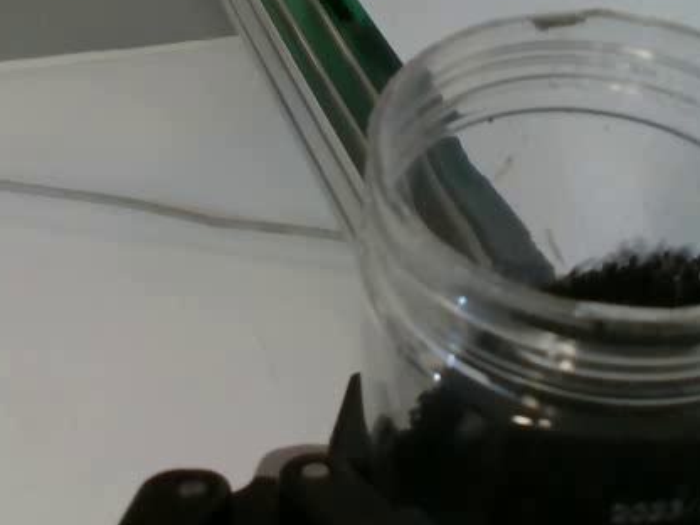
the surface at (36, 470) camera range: 59 centimeters
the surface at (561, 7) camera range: 42 centimeters
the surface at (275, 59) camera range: 81 centimeters
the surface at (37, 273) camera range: 69 centimeters
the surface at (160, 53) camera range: 87 centimeters
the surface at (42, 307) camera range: 67 centimeters
